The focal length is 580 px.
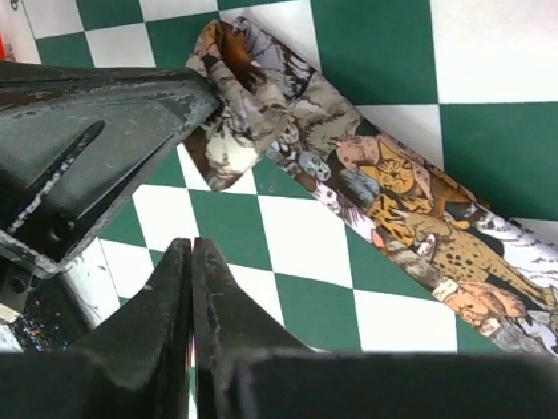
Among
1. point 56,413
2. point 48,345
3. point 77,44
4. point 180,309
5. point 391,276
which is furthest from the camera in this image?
point 48,345

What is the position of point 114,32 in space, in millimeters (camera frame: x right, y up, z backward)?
(-70, 75, -233)

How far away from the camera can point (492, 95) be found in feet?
0.57

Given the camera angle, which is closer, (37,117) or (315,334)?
(37,117)

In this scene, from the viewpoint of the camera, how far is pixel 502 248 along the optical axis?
0.602 ft

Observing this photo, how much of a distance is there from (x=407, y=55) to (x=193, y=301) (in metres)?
0.12

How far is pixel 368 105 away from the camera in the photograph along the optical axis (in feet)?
0.64

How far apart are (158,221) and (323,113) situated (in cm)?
11.6

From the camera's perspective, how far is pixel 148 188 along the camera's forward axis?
26.9cm

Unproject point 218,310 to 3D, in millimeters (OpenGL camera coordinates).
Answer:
(-10, -16, -95)

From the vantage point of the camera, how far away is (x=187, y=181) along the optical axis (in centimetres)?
25.4

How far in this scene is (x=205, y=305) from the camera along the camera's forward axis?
97 millimetres

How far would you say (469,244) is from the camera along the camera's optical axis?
0.19m

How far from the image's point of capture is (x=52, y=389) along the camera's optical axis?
0.03 m

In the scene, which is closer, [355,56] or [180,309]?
[180,309]

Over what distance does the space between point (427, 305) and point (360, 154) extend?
0.07 meters

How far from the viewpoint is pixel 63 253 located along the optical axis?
0.635 feet

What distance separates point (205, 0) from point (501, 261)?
0.13 metres

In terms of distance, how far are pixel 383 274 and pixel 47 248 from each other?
0.12 metres

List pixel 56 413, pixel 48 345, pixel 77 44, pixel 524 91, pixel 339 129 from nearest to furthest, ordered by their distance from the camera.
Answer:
pixel 56 413, pixel 524 91, pixel 339 129, pixel 77 44, pixel 48 345

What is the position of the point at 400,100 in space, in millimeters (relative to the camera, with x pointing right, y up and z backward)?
(38, 35, -189)

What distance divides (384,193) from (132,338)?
12.5 centimetres

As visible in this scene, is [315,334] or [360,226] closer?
[360,226]
